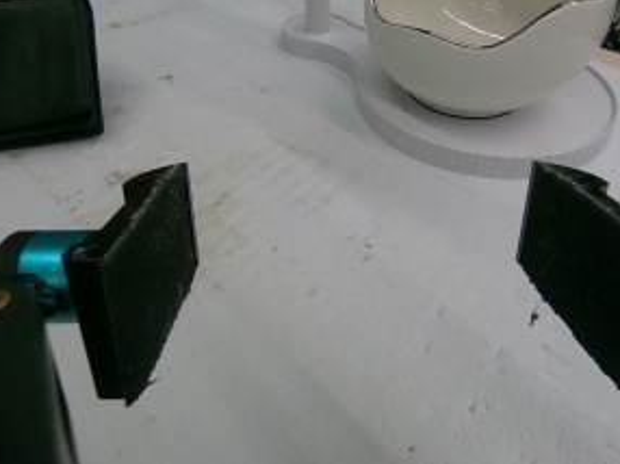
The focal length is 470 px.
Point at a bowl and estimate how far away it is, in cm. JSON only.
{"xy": [488, 27], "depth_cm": 31.2}
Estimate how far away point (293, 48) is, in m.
0.368
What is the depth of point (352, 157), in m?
0.275
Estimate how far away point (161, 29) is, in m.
0.411
